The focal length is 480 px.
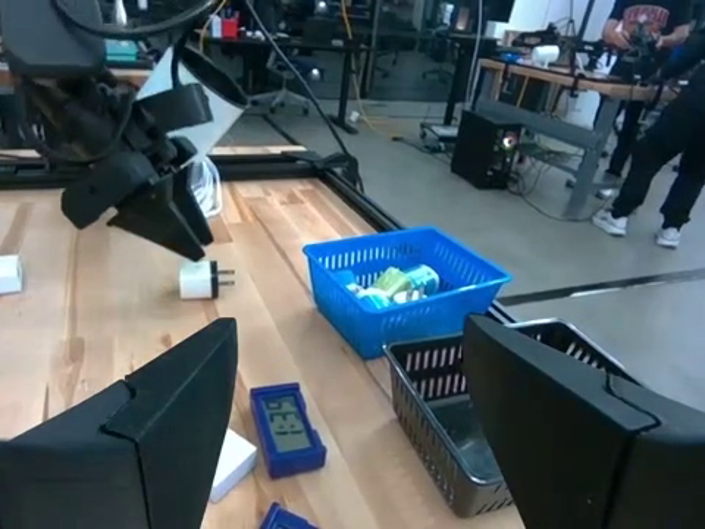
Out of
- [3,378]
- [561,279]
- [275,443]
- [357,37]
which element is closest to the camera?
[275,443]

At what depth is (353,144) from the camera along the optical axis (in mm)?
4368

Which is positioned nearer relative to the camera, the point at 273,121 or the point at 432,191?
the point at 432,191

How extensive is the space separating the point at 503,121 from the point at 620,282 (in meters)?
1.468

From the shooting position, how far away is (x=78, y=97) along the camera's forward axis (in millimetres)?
339

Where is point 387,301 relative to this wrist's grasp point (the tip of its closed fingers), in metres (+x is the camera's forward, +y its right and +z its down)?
(0.296, 0.026, 0.013)

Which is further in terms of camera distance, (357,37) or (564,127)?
(357,37)

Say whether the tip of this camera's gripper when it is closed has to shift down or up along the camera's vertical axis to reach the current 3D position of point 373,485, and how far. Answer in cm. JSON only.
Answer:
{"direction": "down", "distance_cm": 11.4}

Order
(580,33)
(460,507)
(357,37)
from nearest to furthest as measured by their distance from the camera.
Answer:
(460,507) → (580,33) → (357,37)

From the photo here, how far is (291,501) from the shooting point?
0.271 metres

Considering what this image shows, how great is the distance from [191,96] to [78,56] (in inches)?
3.57

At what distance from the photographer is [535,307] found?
2197mm

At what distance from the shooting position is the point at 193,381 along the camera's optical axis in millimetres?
76

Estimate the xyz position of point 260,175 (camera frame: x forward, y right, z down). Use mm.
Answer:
(759, -148, -142)

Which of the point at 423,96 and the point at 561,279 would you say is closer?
the point at 561,279

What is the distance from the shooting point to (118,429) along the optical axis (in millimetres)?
58

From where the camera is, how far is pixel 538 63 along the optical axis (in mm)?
2963

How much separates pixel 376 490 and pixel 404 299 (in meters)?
0.168

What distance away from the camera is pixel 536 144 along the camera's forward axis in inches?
146.15

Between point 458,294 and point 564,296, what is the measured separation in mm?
2143

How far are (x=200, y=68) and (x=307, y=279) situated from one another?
29.7 cm

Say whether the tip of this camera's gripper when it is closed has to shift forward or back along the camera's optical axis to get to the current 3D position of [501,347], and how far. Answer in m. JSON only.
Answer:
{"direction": "back", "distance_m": 0.020}

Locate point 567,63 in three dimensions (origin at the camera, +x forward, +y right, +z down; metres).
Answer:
(2.901, 1.261, -1.180)

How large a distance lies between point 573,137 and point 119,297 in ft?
10.733

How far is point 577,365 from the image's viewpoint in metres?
0.081

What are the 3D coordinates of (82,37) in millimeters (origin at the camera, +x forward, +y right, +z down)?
(287, -170, -143)

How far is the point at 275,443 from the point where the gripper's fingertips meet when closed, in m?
0.210
